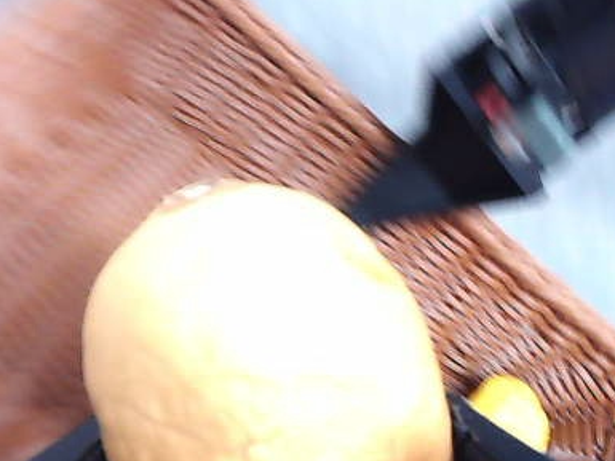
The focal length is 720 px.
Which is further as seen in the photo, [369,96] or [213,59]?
[369,96]

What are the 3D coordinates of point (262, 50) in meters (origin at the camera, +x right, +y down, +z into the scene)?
(-0.022, -0.087, 0.357)

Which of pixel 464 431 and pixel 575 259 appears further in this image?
pixel 575 259

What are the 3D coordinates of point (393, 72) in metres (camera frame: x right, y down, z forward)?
(0.070, -0.129, 0.606)

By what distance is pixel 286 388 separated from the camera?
0.109 meters

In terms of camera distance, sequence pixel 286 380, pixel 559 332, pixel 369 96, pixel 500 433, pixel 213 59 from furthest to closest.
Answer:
1. pixel 369 96
2. pixel 213 59
3. pixel 559 332
4. pixel 500 433
5. pixel 286 380

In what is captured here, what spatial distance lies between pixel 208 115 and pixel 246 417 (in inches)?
11.34

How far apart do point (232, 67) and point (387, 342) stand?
0.270m

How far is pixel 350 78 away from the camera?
590 mm

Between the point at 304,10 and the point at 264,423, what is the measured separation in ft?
1.871

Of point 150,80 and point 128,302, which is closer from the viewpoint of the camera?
point 128,302

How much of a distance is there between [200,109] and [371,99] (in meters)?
0.229

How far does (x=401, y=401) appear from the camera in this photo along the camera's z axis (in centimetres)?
11.7

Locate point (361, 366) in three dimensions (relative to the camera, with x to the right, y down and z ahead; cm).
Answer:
(0.9, 2.2, 11.4)

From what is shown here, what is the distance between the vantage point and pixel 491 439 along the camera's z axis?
0.132 metres

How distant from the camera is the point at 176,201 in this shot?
0.133m

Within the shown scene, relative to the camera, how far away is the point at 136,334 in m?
0.115

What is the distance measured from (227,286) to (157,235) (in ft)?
0.062

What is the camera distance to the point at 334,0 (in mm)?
655

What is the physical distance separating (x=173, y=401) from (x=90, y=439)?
3.1 centimetres

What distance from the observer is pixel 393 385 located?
0.117m

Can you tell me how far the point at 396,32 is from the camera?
64.1cm

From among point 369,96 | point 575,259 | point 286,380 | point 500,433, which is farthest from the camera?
point 369,96
